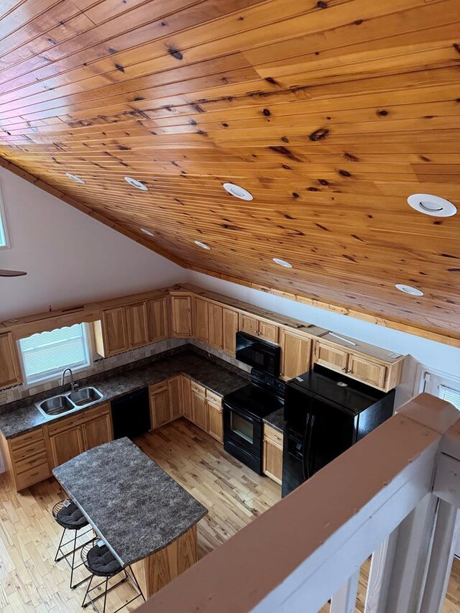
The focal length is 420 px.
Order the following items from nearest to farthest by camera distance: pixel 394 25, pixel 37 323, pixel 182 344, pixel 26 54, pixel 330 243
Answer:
pixel 394 25, pixel 26 54, pixel 330 243, pixel 37 323, pixel 182 344

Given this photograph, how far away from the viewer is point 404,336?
412 cm

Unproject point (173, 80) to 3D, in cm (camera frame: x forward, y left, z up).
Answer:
(142, 19, 77)

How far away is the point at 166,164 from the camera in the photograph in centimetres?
238

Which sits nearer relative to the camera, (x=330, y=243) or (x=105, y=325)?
(x=330, y=243)

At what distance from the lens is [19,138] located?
10.7ft

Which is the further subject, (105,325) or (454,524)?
(105,325)

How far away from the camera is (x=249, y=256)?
156 inches

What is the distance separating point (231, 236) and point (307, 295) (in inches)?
60.8

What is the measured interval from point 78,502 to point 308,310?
10.2 feet

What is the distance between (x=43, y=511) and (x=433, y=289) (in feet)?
15.4

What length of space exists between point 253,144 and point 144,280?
15.8 feet

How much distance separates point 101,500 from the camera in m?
3.77

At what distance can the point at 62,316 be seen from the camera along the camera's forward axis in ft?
17.2

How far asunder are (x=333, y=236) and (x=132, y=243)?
13.7 feet

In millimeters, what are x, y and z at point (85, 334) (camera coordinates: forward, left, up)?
(5754, 1984, -386)

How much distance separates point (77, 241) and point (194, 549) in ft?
12.7

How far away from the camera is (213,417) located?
18.9 ft

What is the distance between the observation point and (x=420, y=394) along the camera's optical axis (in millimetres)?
984

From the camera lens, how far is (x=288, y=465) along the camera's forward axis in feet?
15.3

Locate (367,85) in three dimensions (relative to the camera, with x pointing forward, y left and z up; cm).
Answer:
(107, -35, 57)

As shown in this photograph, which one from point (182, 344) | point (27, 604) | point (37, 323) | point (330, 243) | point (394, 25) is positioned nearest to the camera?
point (394, 25)

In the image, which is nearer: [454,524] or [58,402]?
[454,524]
